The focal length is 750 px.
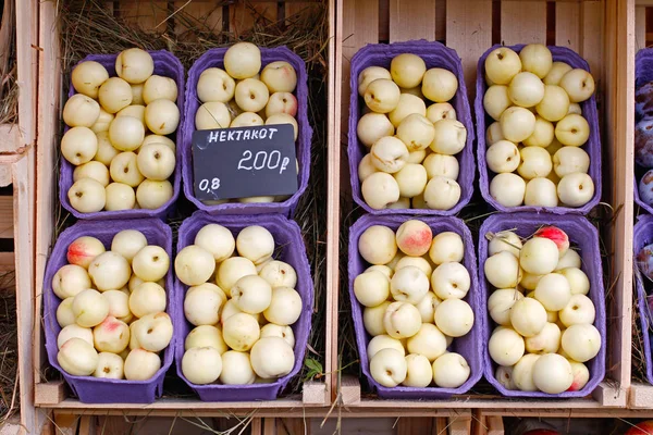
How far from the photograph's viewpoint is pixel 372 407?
204cm

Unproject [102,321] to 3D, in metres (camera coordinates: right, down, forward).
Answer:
(-0.60, 0.28, 1.99)

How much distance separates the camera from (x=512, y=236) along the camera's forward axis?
213 cm

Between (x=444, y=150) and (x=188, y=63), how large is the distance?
87cm

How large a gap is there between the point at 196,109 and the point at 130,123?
0.67 ft

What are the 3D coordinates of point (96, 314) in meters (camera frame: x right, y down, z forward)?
(-0.61, 0.26, 1.96)

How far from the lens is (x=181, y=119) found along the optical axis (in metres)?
2.25

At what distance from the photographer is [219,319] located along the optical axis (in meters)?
2.04

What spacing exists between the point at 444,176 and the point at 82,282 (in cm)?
106

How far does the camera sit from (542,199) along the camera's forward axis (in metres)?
2.16

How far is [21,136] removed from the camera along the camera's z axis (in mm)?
2080

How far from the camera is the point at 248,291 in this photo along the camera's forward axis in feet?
6.40

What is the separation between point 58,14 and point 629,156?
68.3 inches

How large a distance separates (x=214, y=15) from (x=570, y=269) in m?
1.40

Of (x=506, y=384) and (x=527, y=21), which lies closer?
(x=506, y=384)

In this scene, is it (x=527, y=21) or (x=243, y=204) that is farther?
(x=527, y=21)

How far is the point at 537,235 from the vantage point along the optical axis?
2139 millimetres

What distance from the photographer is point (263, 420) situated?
2230 mm

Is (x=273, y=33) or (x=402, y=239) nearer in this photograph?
(x=402, y=239)

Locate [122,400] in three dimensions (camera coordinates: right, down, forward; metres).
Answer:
(-0.54, 0.48, 1.96)

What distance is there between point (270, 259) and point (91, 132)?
65 cm
